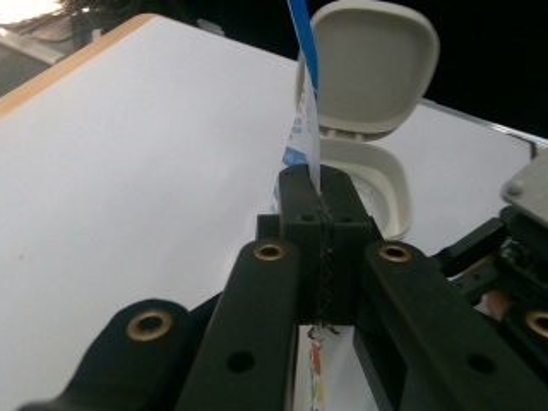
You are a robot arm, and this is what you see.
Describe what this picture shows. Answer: A black robotic gripper holds a thin blue and white packet above a white tabletop, with a pale hinged-lid container behind it.
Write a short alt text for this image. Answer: Black gripper holding a thin packet
Could you estimate how far the spot at (536, 132) is from the camera? Use mm. Answer: ~1329 mm
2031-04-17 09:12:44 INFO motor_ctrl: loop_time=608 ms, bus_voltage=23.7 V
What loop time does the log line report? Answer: 608 ms
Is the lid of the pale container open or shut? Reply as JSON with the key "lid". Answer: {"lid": "open"}
